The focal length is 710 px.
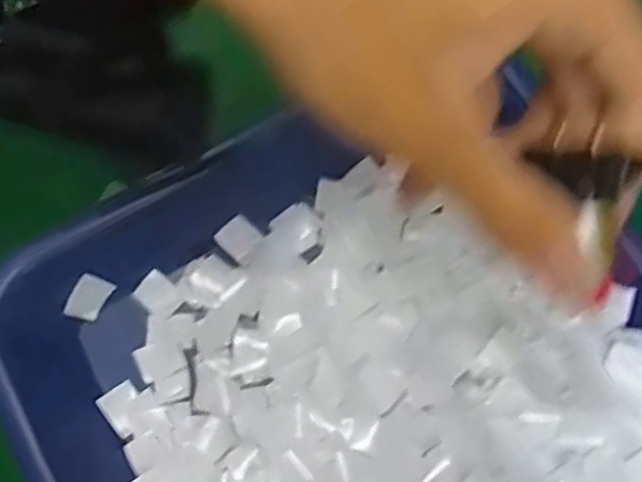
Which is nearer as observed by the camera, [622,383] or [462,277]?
[622,383]

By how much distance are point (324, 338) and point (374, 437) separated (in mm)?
46

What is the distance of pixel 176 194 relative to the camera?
0.986 ft

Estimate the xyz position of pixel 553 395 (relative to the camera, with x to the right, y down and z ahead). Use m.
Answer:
(0.090, 0.060, 0.271)

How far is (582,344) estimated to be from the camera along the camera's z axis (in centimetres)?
27.9

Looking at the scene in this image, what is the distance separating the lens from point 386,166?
1.057ft

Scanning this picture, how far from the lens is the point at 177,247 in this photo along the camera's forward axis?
31.1 centimetres

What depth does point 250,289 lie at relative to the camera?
30.8cm

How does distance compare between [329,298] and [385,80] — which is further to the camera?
[329,298]

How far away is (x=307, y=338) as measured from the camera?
0.300 m

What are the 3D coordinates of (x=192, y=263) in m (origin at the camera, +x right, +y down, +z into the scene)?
(-0.056, 0.010, 0.314)

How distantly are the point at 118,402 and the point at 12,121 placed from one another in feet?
0.501

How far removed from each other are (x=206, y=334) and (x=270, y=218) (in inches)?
2.29

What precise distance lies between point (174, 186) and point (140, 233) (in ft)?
0.083

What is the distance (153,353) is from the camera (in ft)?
1.002

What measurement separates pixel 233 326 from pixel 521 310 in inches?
4.75

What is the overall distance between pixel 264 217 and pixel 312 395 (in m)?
0.081

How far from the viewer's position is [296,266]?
1.022ft

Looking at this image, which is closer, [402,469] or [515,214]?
[515,214]

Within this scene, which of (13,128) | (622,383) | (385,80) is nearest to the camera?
(385,80)

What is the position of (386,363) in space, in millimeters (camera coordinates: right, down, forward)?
(27, 50, 291)

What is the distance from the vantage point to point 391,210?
1.041 feet

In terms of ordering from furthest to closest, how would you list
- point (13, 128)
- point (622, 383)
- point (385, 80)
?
point (13, 128) > point (622, 383) > point (385, 80)
